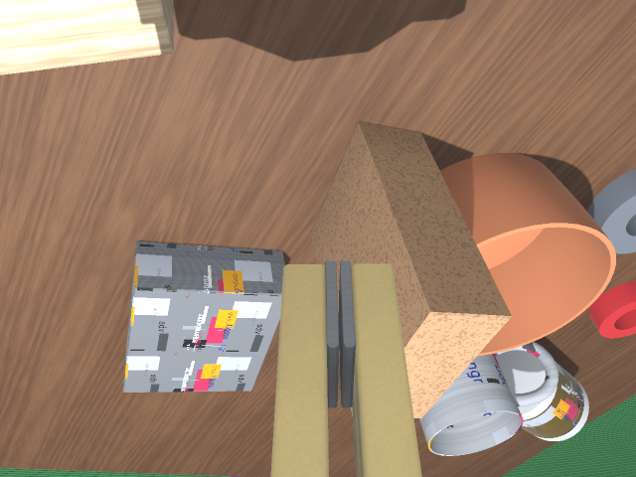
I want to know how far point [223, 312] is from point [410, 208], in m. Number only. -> 0.146
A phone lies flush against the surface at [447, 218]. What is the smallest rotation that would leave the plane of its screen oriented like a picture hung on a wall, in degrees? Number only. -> 0
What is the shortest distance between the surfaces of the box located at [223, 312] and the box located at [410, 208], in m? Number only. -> 0.023
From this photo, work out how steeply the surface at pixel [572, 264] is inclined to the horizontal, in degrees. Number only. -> 86
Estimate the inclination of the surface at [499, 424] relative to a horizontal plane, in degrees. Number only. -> 90
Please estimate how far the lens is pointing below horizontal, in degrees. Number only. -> 42
